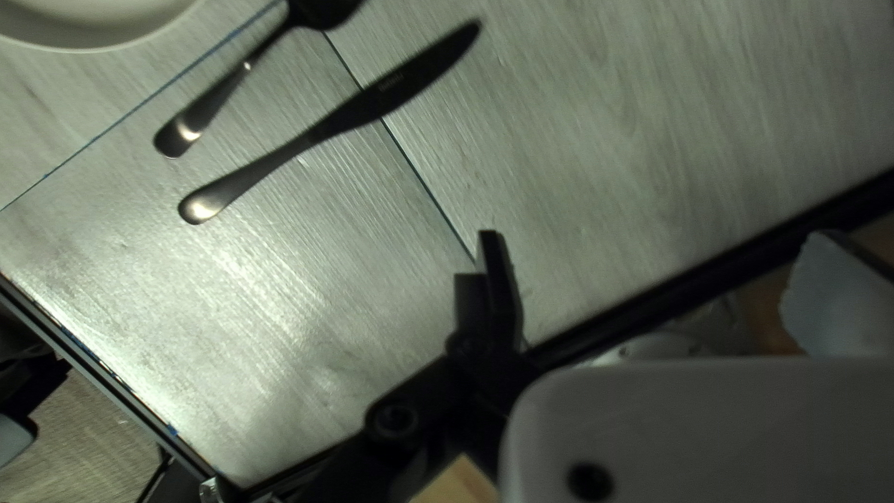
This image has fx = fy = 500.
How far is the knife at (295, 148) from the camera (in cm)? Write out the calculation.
Real size: about 23.9 cm
Edge pixels: (183, 218), (475, 38)
Size in pixels = sqrt((475 - 183)^2 + (218 - 38)^2) = 343 px
Distance = focal length * real size / size in pixels = 500 * 23.9 / 343 = 34.8 cm
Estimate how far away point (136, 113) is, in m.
0.329
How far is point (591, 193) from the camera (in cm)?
35.7
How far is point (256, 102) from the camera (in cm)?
32.7
